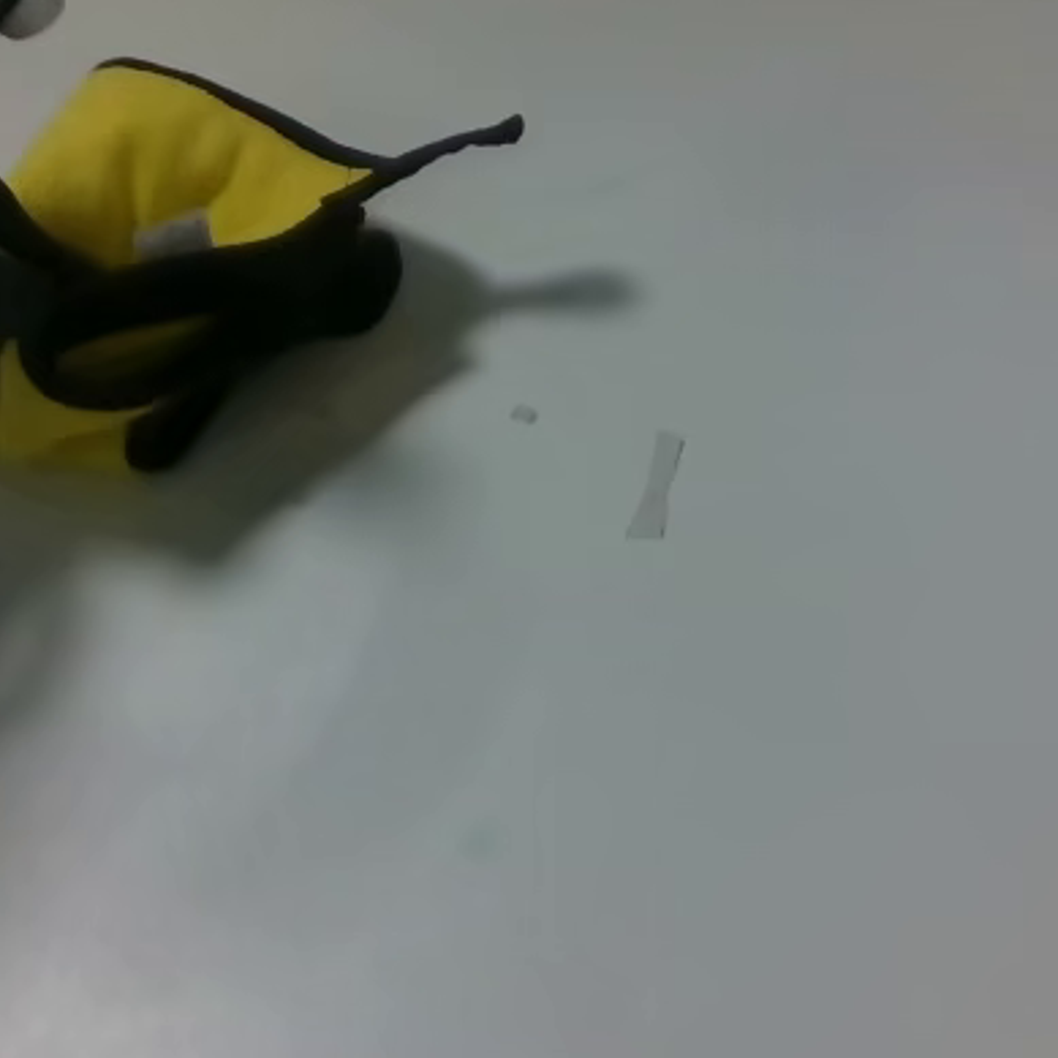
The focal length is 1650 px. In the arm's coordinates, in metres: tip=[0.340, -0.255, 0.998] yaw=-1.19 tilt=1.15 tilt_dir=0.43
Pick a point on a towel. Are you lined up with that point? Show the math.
Towel: pixel (131, 199)
Spot straight below the gripper: below the image
Gap right in the image ≈ -0.121 m
Gap up in the image ≈ 0.348 m
Image right, in the arm's axes = (cos(yaw), sin(yaw)) = (cos(-1.19), sin(-1.19)) = (0.372, -0.928)
Image up, in the arm's axes = (-sin(yaw), cos(yaw)) = (0.928, 0.372)
Move = gap right × image right + gap up × image up = -0.121 × (0.372, -0.928) + 0.348 × (0.928, 0.372) = (0.278, 0.242) m
New position = tip + move = (0.340, -0.255) + (0.278, 0.242) = (0.618, -0.013) m
Distance to move = √(0.278² + 0.242²) = 0.369 m
Lined up (within 0.02 m)? 0.369 ≥ 0.02, so no
